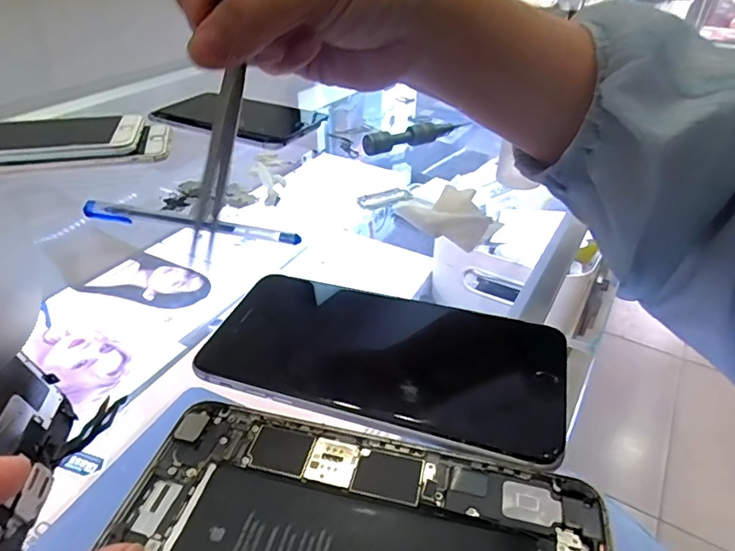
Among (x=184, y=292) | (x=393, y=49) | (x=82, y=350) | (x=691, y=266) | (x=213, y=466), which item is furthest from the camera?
(x=184, y=292)

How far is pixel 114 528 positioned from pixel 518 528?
13.2cm

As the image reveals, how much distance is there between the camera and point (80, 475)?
0.400m

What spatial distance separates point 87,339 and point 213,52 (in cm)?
47.0

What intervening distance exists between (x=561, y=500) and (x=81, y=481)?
37.7cm

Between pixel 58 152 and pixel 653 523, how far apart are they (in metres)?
1.319

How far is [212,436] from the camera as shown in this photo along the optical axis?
0.195 metres

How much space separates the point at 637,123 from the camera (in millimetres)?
216

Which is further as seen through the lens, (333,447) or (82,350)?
(82,350)

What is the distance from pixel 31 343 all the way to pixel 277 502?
1.664 ft

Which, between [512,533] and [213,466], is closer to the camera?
[512,533]

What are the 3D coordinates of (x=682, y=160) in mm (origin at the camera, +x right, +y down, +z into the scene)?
(141, -51, 226)

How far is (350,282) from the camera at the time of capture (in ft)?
2.349

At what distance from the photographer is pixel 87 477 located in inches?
15.76

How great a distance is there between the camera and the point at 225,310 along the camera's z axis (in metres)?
0.603

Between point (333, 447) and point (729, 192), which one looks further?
point (729, 192)

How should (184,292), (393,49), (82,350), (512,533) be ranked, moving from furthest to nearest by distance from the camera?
1. (184,292)
2. (82,350)
3. (393,49)
4. (512,533)

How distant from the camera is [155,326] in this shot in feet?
1.888

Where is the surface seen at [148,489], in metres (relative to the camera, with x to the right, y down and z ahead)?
(-0.077, 0.076, 0.178)

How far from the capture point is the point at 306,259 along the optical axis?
2.330 ft

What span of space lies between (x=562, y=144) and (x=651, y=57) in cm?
5.6

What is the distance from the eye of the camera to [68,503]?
384mm

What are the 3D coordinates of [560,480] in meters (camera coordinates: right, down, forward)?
(0.068, 0.073, 0.179)
